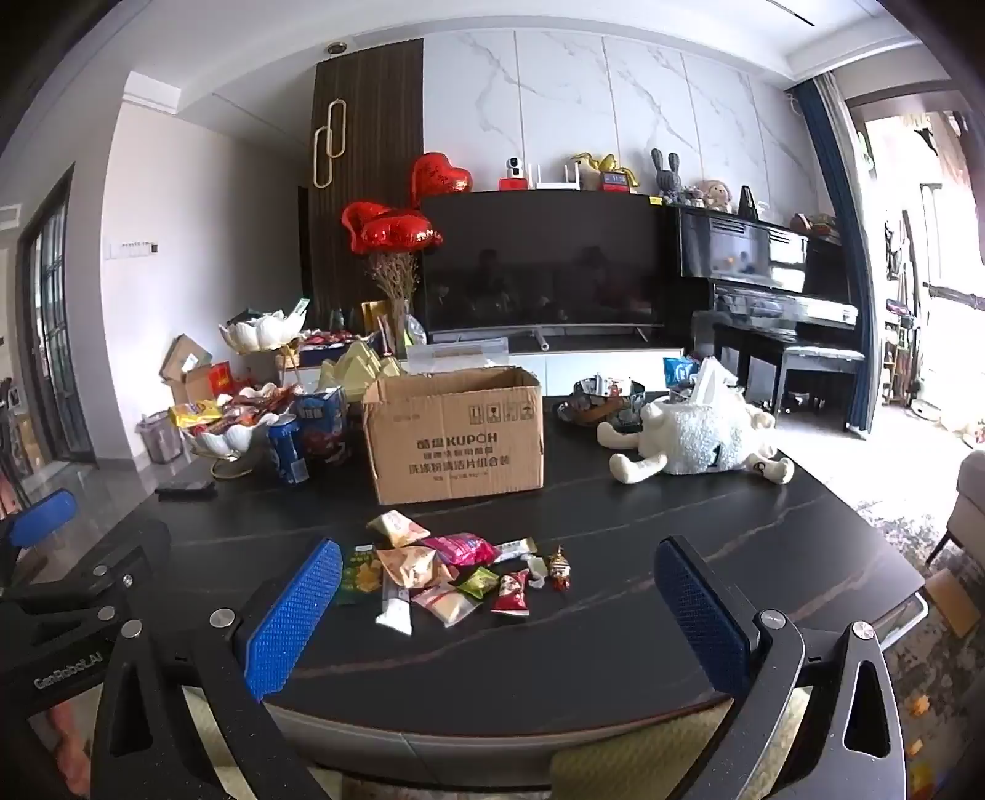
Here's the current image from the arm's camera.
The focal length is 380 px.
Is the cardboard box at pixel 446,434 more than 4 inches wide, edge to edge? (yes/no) Yes
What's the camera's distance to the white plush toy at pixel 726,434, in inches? 20.2
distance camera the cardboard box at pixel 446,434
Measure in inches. 18.7
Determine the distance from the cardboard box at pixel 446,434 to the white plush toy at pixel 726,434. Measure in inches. 16.6
